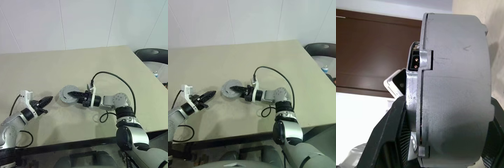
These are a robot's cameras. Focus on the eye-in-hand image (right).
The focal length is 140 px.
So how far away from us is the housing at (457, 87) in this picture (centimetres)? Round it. around 6 cm
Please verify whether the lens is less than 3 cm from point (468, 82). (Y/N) N
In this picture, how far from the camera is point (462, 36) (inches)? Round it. around 3 in
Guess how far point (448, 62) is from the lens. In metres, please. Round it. around 0.07 m
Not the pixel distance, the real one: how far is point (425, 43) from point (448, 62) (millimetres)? around 16 mm
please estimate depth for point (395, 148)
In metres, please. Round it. around 0.06 m
